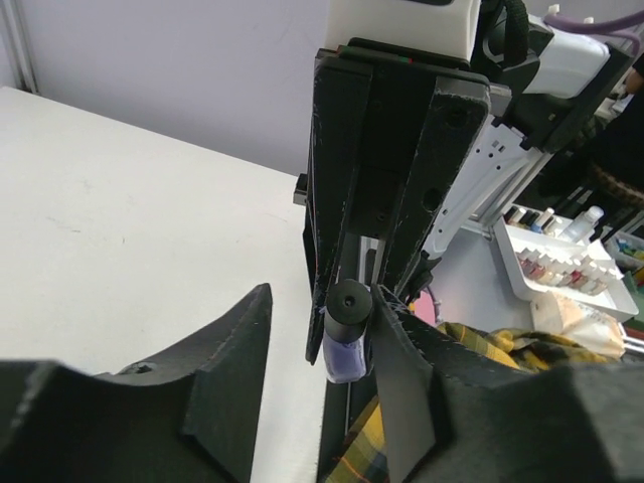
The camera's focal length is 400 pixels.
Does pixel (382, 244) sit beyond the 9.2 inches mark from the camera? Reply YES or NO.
NO.

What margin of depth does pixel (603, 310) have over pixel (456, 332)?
Estimated 9.1 inches.

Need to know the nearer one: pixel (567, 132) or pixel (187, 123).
The nearer one is pixel (567, 132).

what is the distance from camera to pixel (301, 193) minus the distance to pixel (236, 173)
I'd say -21.8 inches.

